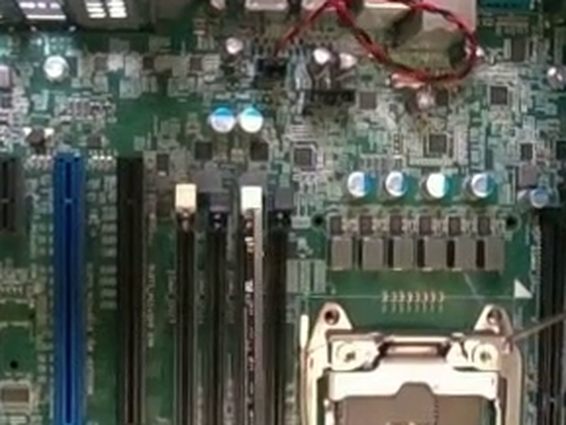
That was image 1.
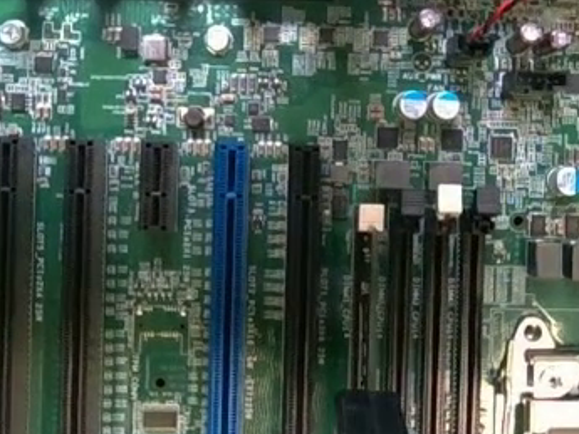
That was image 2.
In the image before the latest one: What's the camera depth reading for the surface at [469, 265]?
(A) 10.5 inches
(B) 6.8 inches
(A) 10.5 inches
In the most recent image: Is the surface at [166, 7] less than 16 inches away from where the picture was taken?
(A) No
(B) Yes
(B) Yes
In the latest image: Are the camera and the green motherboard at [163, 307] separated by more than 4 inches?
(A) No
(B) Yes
(B) Yes
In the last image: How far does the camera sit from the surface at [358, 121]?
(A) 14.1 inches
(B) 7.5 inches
(B) 7.5 inches
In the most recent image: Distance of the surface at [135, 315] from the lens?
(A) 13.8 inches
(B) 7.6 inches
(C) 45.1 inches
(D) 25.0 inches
(B) 7.6 inches
